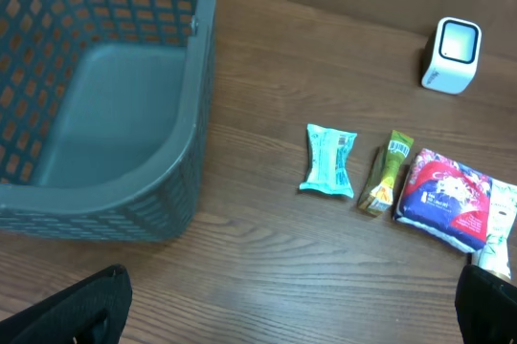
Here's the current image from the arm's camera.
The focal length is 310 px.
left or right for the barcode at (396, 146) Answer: right
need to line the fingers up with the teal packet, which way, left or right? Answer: right
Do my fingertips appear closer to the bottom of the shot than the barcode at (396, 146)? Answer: yes
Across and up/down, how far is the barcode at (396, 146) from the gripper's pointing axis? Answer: right: 6.7 inches, down: 4.2 inches
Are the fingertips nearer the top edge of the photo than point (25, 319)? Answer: yes
